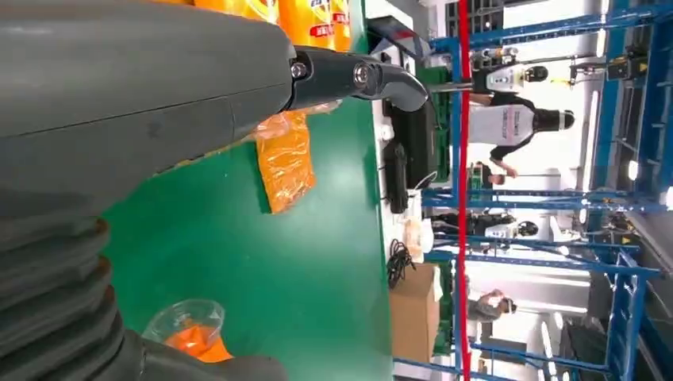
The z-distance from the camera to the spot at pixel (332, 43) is 0.42 m.
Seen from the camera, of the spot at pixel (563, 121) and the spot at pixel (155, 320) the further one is the spot at pixel (563, 121).
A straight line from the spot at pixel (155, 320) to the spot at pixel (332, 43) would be 0.36 m long.
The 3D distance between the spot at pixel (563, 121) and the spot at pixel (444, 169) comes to 0.94 m.
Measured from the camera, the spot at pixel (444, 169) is 2.39 m away.
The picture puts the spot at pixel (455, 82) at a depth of 2.02 m.
